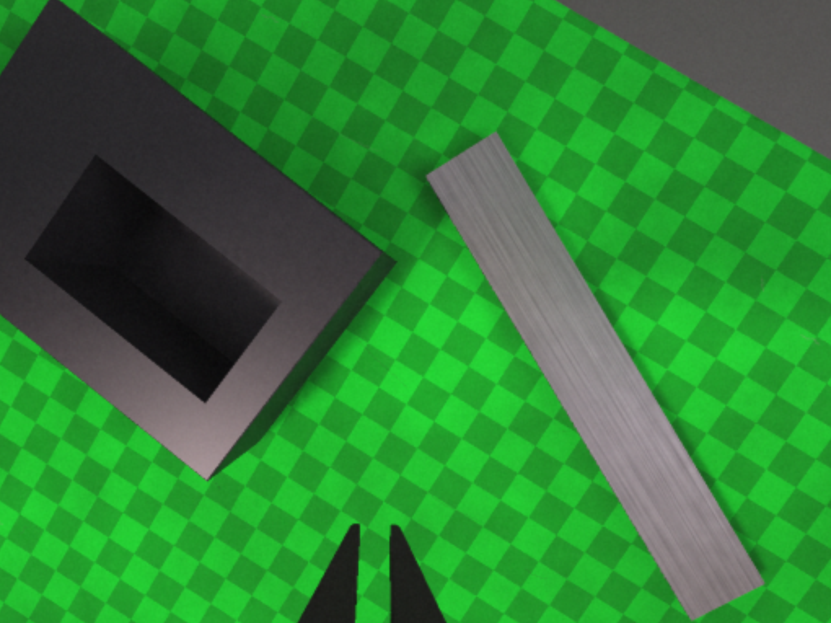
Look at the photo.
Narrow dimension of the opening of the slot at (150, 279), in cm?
4.5
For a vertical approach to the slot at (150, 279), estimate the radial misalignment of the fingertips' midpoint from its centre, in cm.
10.3
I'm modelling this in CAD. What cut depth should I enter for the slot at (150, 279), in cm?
5.8
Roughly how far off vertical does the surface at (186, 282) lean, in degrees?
90
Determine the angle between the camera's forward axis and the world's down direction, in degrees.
3
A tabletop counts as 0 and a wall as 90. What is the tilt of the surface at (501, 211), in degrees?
0
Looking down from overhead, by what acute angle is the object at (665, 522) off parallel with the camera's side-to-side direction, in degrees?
59
